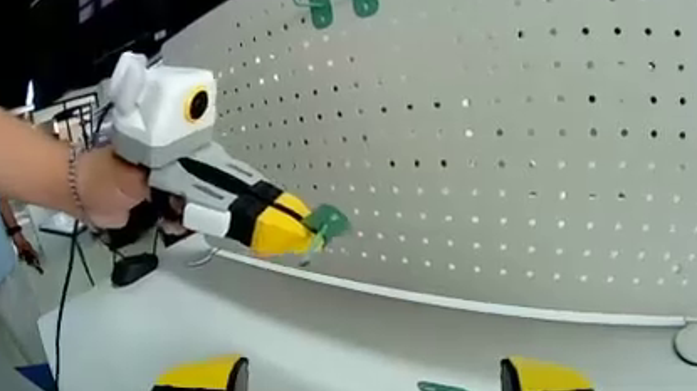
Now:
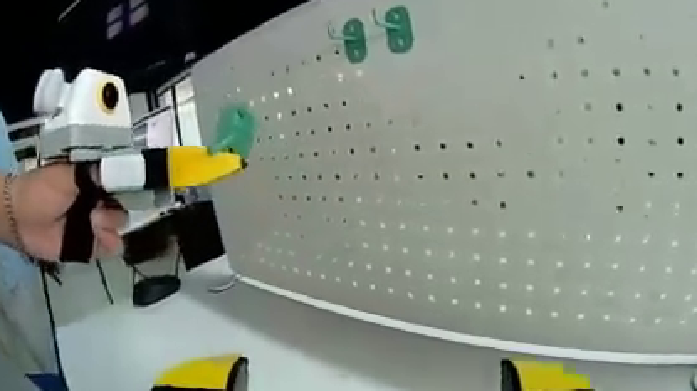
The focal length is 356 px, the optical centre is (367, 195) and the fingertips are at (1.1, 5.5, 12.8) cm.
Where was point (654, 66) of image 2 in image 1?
[625, 25]
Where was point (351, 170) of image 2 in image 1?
[320, 135]
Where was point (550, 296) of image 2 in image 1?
[524, 255]
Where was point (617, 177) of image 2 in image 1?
[591, 134]
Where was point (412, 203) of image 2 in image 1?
[381, 166]
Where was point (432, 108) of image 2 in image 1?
[399, 69]
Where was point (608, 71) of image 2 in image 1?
[578, 30]
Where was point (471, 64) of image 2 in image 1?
[438, 25]
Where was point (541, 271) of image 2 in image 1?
[514, 229]
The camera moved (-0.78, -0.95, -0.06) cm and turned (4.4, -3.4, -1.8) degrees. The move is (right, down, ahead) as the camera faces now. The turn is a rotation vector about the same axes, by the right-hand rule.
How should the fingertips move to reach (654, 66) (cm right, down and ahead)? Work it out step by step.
Same point in image 1: (625, 25)
Lens distortion: too large to triangulate
Depth by eye ≈ 18.6 cm
Right of the camera ≈ 21.2 cm
Down from the camera ≈ -9.6 cm
Offset = (right, down, depth) - fingertips = (21.2, -9.6, 18.6) - (1.1, 5.5, 12.8) = (20.1, -15.1, 5.8) cm
Between the fingers? no
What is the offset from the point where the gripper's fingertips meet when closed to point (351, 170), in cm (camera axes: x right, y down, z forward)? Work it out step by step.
Same point in image 1: (320, 135)
Lens distortion: small
Corrected for the turn = (320, 135) rotated by (-4.4, 3.4, 1.8) degrees = (343, 162)
Shift in x = 343 - 351 = -8 px, too small to triangulate
Depth by eye ≈ 37.6 cm
Right of the camera = (x - centre x) × depth / focal length = (351 - 367) × 37.6 / 356 = -1.7 cm
Down from the camera = (y - centre y) × depth / focal length = (170 - 195) × 37.6 / 356 = -2.6 cm
Offset = (right, down, depth) - fingertips = (-1.7, -2.6, 37.6) - (1.1, 5.5, 12.8) = (-2.8, -8.1, 24.8) cm
Between the fingers? no
